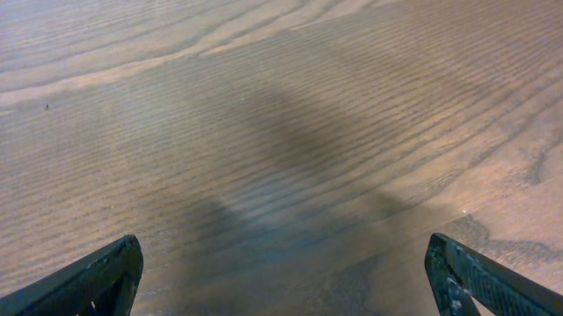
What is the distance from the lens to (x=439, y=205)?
0.503ft

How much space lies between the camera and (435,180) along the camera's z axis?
161mm

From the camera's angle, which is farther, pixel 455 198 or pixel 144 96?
pixel 144 96

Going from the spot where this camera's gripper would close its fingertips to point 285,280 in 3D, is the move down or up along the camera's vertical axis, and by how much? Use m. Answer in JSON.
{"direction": "down", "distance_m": 0.026}

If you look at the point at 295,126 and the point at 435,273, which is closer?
the point at 435,273

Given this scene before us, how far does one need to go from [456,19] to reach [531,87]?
81mm

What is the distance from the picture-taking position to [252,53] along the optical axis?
22.2 centimetres

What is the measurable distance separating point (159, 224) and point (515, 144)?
21.3 centimetres

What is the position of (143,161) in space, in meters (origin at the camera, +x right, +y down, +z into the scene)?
(-0.084, 0.003, 0.178)

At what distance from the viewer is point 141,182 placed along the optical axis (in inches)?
6.70

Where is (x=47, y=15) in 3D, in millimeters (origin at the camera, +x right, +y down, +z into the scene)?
(-217, -133, 266)

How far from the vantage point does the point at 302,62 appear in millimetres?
215

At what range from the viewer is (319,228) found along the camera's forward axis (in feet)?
0.494

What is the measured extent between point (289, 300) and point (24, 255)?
143 millimetres

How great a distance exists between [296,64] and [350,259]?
14.3 cm

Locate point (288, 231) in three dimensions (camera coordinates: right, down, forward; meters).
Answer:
(0.005, 0.040, 0.151)

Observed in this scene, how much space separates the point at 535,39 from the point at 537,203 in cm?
14.3

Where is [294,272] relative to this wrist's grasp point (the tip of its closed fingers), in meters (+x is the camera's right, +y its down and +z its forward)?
(0.008, 0.022, 0.045)

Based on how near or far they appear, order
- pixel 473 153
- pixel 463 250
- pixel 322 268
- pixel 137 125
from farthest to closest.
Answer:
pixel 137 125 > pixel 473 153 > pixel 322 268 > pixel 463 250

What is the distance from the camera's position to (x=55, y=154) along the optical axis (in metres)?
0.184

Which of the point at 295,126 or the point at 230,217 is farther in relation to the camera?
the point at 295,126

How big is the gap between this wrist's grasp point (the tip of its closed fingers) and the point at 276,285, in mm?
51

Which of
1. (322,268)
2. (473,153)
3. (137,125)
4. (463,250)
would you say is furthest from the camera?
(137,125)

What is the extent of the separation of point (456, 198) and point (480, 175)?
0.022 metres

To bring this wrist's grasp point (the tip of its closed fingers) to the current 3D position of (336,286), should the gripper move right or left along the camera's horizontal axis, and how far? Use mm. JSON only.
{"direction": "right", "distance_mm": 28}

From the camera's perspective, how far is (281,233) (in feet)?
0.494

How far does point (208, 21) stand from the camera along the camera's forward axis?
248mm
